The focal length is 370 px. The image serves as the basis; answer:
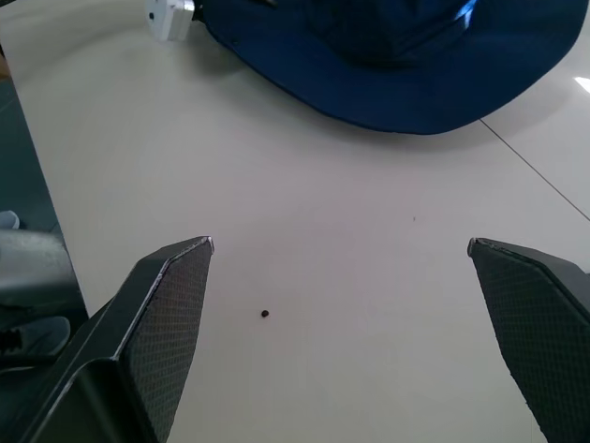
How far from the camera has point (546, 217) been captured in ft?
1.019

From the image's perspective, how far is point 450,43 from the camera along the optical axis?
0.351m

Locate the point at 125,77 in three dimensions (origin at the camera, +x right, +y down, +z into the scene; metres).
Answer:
(-0.153, -0.130, 0.328)

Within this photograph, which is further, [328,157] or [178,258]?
[328,157]

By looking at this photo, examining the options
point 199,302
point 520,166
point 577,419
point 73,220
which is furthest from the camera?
point 520,166

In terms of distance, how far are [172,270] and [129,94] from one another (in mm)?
299

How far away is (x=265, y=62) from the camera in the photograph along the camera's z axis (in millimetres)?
331

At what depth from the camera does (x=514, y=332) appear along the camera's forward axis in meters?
0.081

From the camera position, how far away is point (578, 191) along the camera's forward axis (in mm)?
332

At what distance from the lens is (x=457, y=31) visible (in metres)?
0.347

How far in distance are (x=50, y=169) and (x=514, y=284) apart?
0.311 meters

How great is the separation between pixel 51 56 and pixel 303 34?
239 millimetres

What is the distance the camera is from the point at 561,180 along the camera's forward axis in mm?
335

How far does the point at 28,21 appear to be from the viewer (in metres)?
0.357

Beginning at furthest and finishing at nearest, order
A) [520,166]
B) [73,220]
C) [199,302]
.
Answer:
[520,166], [73,220], [199,302]

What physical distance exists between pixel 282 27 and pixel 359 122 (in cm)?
13.2

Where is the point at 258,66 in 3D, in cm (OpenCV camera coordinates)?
(-3.2, -13.8, 32.5)

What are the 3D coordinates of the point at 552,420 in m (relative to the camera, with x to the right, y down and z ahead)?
(0.048, 0.037, 0.069)

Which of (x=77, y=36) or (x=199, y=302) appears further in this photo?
(x=77, y=36)

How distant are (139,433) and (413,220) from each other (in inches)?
9.89

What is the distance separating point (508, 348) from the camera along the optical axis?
84mm

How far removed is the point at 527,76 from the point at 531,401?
1.105 feet

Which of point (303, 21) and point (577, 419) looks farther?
point (303, 21)
